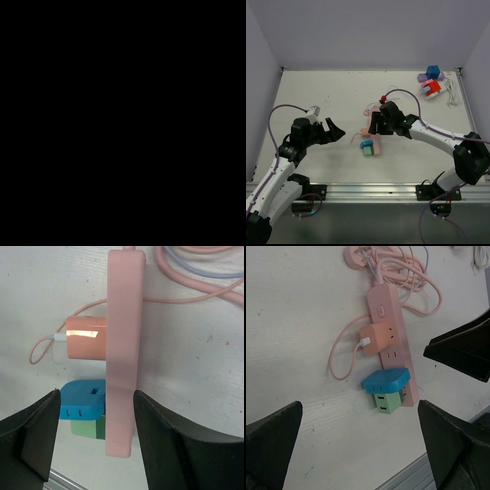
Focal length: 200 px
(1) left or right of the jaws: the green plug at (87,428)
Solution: left
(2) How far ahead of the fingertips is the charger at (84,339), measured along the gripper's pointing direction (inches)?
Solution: Close to 2.3 in.
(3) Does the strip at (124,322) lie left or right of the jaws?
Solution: That's right.
